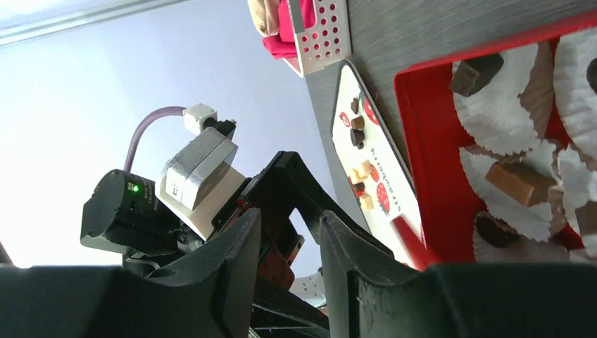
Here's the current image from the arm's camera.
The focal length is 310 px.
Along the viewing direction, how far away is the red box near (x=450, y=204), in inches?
9.9
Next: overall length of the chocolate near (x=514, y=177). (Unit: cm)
3.8
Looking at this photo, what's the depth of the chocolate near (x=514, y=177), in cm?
19.5
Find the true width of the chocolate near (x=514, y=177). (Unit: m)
0.023
